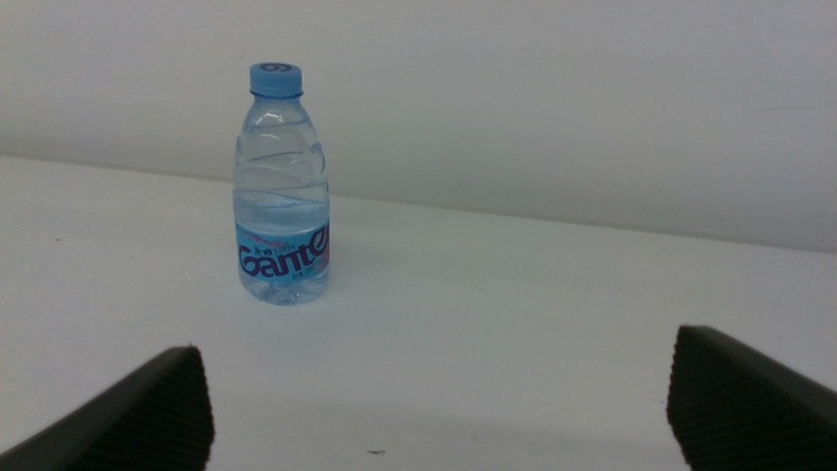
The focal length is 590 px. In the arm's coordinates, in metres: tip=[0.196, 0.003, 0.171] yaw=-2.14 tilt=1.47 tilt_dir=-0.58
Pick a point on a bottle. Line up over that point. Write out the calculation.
Bottle: pixel (280, 191)
Going straight down, the gripper lands: below the image
Error right in the image ≈ -0.089 m
Error up in the image ≈ 0.266 m
Image right, in the arm's axes = (cos(yaw), sin(yaw)) = (cos(-2.14), sin(-2.14)) = (-0.539, -0.842)
Image up, in the arm's axes = (-sin(yaw), cos(yaw)) = (0.842, -0.539)
Move = error right · image right + error up · image up = -0.089 · (-0.539, -0.842) + 0.266 · (0.842, -0.539) = (0.272, -0.068) m
Target = tip + move = (0.196, 0.003) + (0.272, -0.068) = (0.468, -0.065) m
Distance to move = √(0.272² + (-0.068)²) = 0.280 m
Already lined up (within 0.02 m)? 0.280 ≥ 0.02, so no
